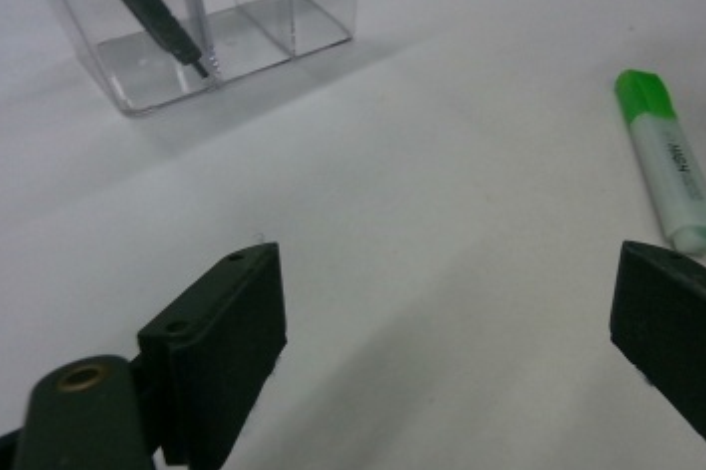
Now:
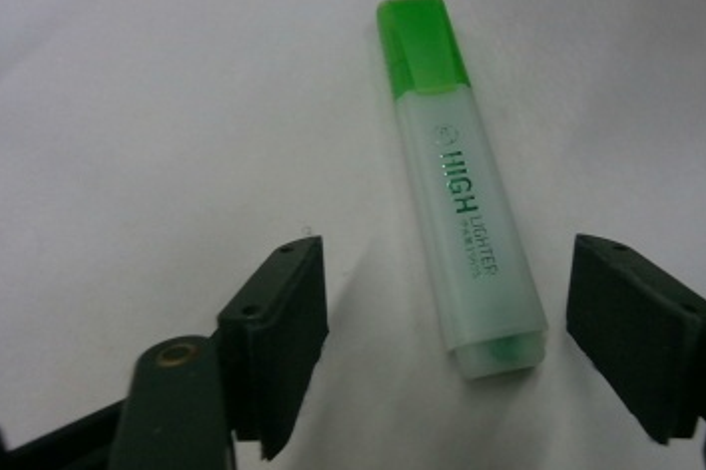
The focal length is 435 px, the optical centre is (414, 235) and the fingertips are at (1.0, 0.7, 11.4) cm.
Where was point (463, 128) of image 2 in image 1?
[678, 136]
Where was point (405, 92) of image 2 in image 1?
[642, 112]
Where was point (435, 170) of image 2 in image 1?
[664, 150]
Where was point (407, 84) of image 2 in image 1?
[644, 109]
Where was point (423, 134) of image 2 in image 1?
[655, 134]
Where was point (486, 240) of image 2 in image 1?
[696, 186]
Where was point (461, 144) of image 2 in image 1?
[678, 142]
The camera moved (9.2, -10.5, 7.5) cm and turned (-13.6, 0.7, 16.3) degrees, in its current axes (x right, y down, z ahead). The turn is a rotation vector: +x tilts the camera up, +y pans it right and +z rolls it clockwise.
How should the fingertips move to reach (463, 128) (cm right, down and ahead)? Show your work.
In image 1: (678, 136)
Lens distortion: small
With the camera's turn undone = (678, 136) rotated by (13.6, -0.7, -16.3) degrees = (642, -59)
Disparity in y = -59 - 128 = -187 px
Pixels from centre = -59 - 235 = -294 px
Depth = (focal length * move down - pixels from centre * move ahead) / disparity = (435 * (-10.5) - (-294) * 7.5) / (-187) = (-4567.5 - (-2205)) / (-187) = -2362.5 / (-187) = 12.6 cm
Right of the camera = (x - centre x) * depth / focal length = (463 - 414) * 12.6 / 435 = 1.4 cm
Down from the camera = (y - centre y) * depth / focal length = (128 - 235) * 12.6 / 435 = -3.1 cm
Offset = (right, down, depth) - fingertips = (1.4, -3.1, 12.6) - (1.0, 0.7, 11.4) = (0.4, -3.8, 1.2) cm
Between the fingers? no
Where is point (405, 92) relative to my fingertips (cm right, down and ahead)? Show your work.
In image 1: (642, 112)
Lens distortion: small
With the camera's turn undone = (642, 112) rotated by (13.6, -0.7, -16.3) degrees = (599, -76)
Disparity in x = 599 - 405 = 194 px
Pixels from centre = 599 - 414 = 185 px
Depth = (focal length * move right - pixels from centre * move ahead) / disparity = (435 * 9.2 - 185 * 7.5) / 194 = (4002 - 1387.5) / 194 = 2614.5 / 194 = 13.5 cm
Right of the camera = (x - centre x) * depth / focal length = (405 - 414) * 13.5 / 435 = -0.3 cm
Down from the camera = (y - centre y) * depth / focal length = (92 - 235) * 13.5 / 435 = -4.4 cm
Offset = (right, down, depth) - fingertips = (-0.3, -4.4, 13.5) - (1.0, 0.7, 11.4) = (-1.3, -5.1, 2.1) cm
Between the fingers? no
